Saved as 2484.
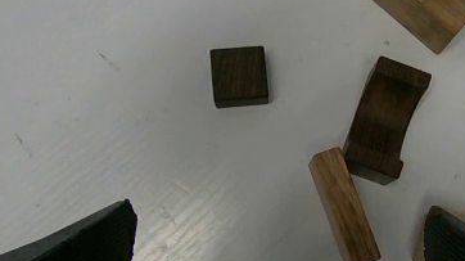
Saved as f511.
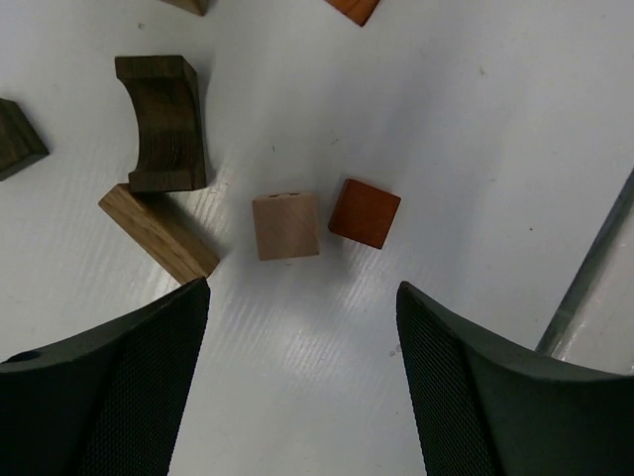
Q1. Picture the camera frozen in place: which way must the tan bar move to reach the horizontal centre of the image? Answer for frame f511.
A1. right

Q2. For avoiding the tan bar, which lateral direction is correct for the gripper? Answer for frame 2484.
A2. left

